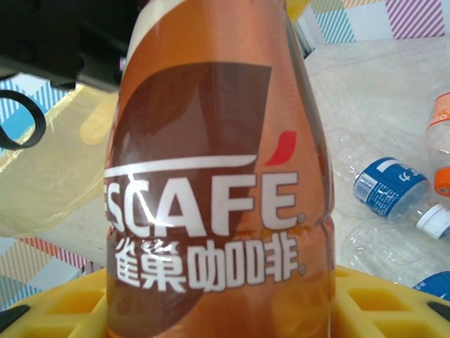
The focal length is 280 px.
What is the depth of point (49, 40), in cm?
8.6
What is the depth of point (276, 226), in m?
0.05
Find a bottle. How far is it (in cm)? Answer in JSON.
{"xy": [219, 181], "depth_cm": 5.2}
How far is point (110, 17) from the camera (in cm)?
10.7
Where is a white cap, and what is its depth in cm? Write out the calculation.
Pixel: (434, 221)
Edge pixels: (427, 234), (445, 208)
Span in pixels = √((445 − 427)² + (234 − 208)²) = 32 px
Real span ≈ 3.0 cm
Depth = focal length × real span ÷ span in pixels = 280 × 3.0 ÷ 32 = 26.2 cm
